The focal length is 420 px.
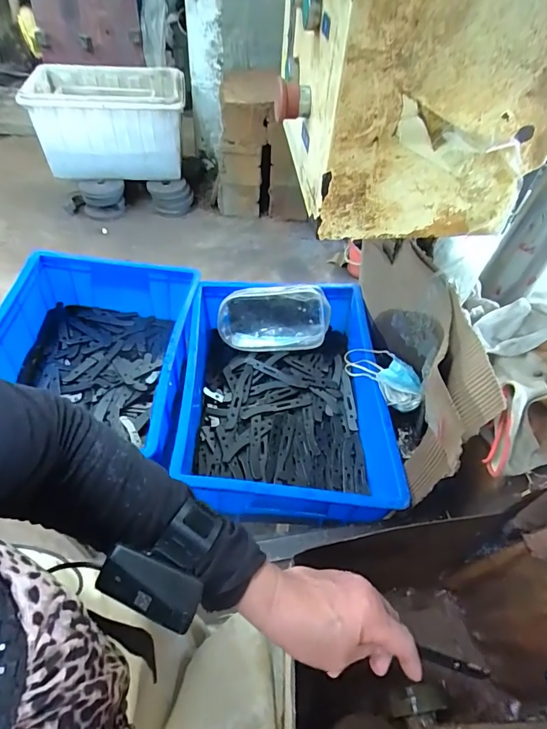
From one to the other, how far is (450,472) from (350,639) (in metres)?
0.231

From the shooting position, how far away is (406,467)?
1.815 ft

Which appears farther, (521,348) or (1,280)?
(1,280)

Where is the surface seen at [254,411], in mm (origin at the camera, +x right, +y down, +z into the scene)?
(-31, 77, 701)

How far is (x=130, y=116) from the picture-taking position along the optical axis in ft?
5.956

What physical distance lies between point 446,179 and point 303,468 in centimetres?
43.7

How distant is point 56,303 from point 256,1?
1.592 metres

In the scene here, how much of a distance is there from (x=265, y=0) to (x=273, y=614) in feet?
6.833

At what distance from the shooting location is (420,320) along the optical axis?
1.895 feet

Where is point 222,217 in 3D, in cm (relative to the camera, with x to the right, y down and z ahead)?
(-25.4, -73.4, 211.3)

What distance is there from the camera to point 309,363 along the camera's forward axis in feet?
2.538

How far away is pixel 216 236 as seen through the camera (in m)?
2.106

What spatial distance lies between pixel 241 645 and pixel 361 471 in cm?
29.2

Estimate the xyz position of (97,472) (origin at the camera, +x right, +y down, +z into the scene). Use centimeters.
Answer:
(-12.6, 7.7, 30.2)

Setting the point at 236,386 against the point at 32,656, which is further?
the point at 236,386

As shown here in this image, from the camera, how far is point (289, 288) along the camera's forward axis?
74.3cm

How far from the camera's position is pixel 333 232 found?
411 mm

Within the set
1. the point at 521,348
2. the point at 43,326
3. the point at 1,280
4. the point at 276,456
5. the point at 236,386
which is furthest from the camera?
the point at 1,280

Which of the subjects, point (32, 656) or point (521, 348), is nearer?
point (32, 656)

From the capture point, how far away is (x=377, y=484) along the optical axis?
0.561 metres

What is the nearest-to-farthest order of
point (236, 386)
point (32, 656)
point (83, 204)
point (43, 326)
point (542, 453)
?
point (32, 656) < point (542, 453) < point (236, 386) < point (43, 326) < point (83, 204)

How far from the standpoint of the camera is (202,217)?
6.842ft

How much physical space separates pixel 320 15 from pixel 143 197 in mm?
1988
